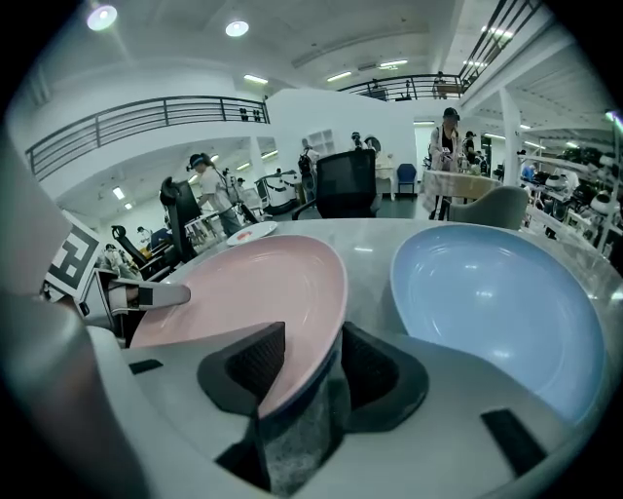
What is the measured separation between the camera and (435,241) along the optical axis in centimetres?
16.4

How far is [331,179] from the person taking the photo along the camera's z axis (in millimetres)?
1054

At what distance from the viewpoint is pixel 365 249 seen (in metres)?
0.222

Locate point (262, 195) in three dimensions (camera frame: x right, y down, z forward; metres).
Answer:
(-1.241, -1.371, 3.398)

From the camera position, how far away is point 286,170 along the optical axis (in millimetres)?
3895

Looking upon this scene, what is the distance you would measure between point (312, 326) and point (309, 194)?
3.432m

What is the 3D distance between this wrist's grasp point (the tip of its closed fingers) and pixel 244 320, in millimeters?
72

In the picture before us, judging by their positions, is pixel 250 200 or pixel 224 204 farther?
pixel 250 200

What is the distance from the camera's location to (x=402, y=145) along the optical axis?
252.5cm

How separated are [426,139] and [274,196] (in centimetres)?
427.4

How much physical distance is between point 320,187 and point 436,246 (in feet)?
3.519

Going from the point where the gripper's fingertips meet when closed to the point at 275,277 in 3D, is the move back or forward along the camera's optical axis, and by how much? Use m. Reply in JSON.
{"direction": "forward", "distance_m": 0.058}

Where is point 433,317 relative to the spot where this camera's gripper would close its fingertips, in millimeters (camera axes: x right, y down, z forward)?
(112, 5, -6)

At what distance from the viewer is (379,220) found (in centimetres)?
30.7

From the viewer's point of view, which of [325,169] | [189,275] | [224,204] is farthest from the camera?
[224,204]

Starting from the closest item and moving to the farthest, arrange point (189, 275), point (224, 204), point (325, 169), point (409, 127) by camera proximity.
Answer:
point (189, 275), point (325, 169), point (224, 204), point (409, 127)

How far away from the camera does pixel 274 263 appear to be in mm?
180

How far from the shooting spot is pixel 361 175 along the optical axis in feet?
3.068

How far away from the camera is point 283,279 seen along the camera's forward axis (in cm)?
15.9

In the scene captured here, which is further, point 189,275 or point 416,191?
point 416,191

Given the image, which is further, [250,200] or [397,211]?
[250,200]

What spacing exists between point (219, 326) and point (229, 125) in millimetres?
4477

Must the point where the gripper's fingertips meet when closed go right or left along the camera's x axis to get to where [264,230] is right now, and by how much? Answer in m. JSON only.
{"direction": "left", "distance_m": 0.128}

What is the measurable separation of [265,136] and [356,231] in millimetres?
4767

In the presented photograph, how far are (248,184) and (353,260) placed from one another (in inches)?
197.98

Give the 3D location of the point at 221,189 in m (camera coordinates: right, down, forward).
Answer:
(-1.100, -0.741, 1.535)

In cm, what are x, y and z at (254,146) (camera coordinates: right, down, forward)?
(-156.6, -281.4, 333.2)
